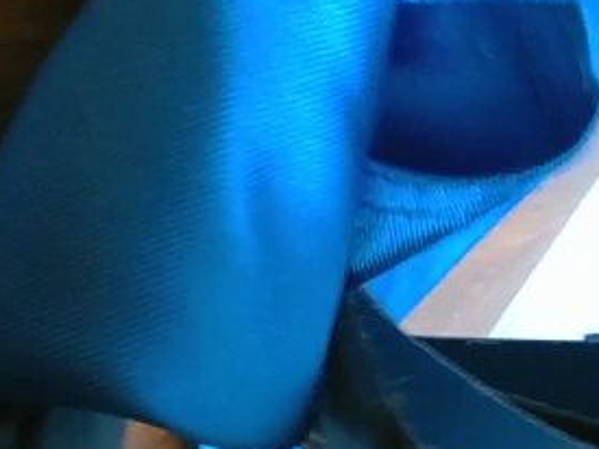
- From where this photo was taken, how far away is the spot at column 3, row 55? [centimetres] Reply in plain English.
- The distance between the lens and the spot at column 3, row 55 is 9.6 centimetres.
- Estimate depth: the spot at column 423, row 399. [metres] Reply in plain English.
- The camera is separated from the spot at column 423, row 399 by 0.089 metres.
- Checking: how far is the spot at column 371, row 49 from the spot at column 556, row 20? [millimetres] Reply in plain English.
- The Euclidean distance from the spot at column 371, row 49 to the spot at column 556, row 20 measures 30 millimetres.
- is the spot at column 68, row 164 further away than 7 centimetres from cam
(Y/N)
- Y
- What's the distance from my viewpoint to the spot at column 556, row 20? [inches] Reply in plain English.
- Relative to the camera, the spot at column 556, row 20 sits at a depth of 4.6 inches.
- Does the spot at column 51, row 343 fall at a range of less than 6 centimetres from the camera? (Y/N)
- N
